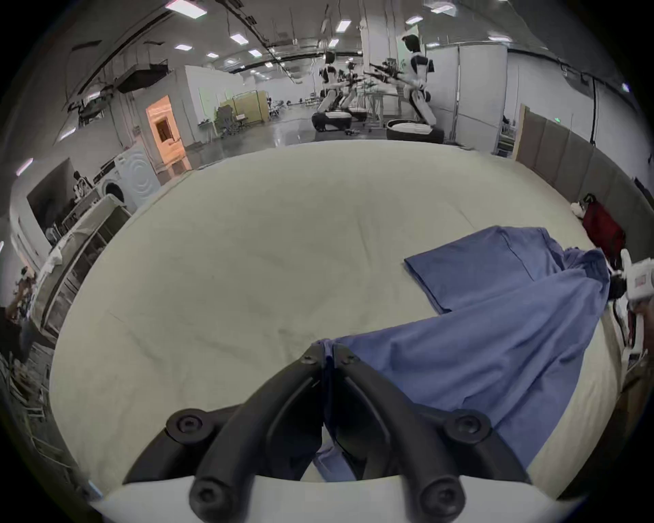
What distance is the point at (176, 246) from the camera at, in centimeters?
31.3 cm or so.
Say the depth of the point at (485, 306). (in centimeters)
Somewhere near 15.4 cm.
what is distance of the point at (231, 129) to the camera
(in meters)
4.715 m.
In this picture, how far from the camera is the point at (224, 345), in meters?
It's roughly 0.177 m from the lens.
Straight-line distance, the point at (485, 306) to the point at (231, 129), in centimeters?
Looks like 703.6 cm.
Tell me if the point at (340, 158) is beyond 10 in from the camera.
yes
